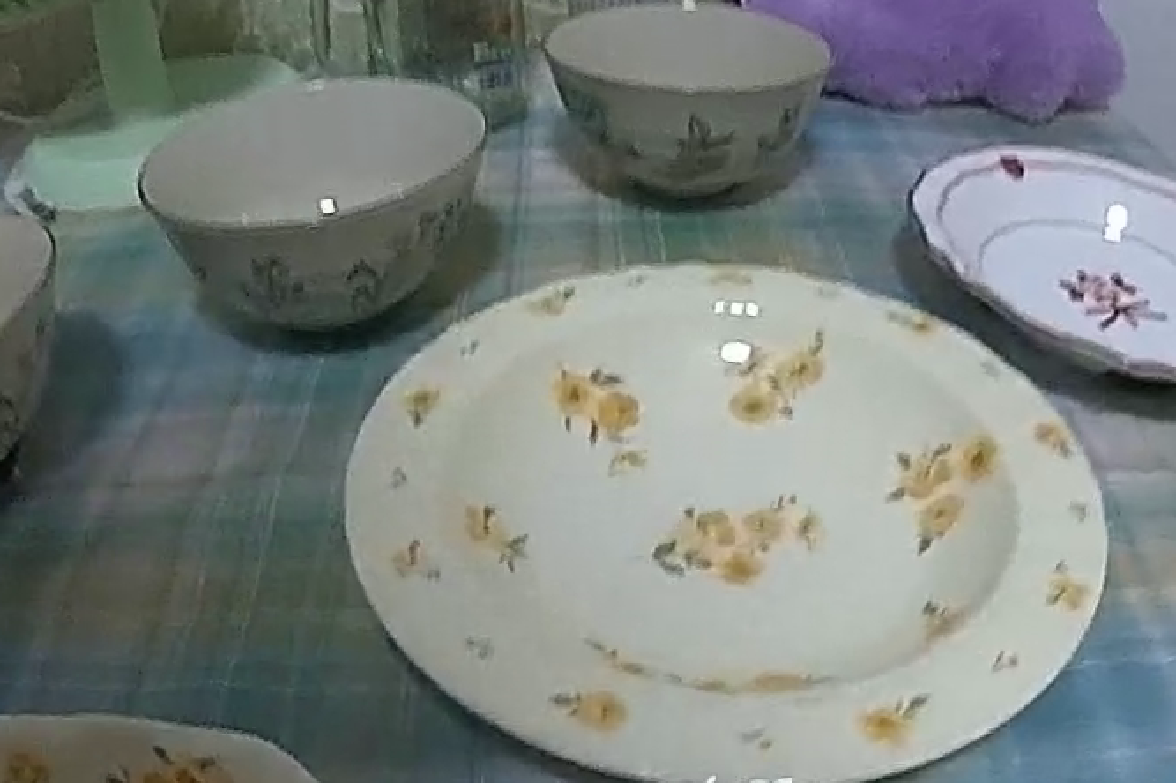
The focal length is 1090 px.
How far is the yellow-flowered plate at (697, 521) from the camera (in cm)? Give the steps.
True span ≈ 20.2 cm
Opposite edges: (346, 500), (1104, 557)
Span in the image = √((1104 - 346)² + (557 - 500)²) = 760 px
Distance = focal length × true span / span in the image = 1090 × 20.2 / 760 = 29.0 cm
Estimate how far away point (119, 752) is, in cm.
22.7
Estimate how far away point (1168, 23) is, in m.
0.61
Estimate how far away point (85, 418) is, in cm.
36.9
